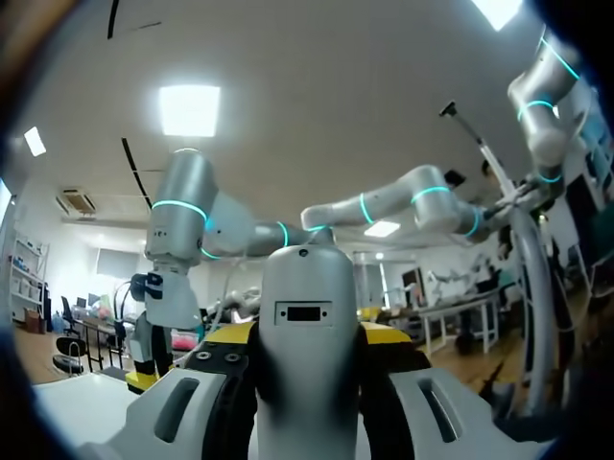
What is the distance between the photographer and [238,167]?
7.386 ft

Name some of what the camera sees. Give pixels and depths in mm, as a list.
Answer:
- probe (309, 356): 74 mm

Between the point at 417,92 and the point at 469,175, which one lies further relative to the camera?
the point at 469,175

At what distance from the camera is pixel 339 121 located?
1.80 m

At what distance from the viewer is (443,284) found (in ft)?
10.73

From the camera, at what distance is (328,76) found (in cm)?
132.1

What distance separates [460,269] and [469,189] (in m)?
1.57

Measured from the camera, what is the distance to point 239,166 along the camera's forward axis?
2.23 metres

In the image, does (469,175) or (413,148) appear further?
(469,175)

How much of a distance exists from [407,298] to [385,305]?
0.64 meters

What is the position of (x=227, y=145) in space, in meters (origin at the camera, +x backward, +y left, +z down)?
(-1.900, 0.907, -0.997)

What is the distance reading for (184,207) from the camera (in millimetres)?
251

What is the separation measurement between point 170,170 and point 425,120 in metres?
2.40

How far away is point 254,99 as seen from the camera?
145.8 centimetres

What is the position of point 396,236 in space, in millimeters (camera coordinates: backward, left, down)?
(-4636, -2049, -29)

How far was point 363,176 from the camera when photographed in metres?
2.67

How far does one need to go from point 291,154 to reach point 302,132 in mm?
344

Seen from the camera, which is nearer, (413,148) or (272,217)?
(413,148)
